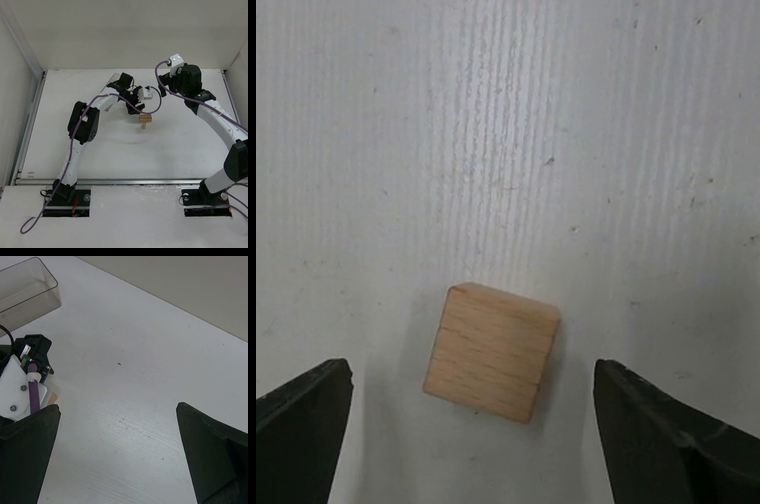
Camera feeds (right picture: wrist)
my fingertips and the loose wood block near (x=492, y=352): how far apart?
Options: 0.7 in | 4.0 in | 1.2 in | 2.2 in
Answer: 0.7 in
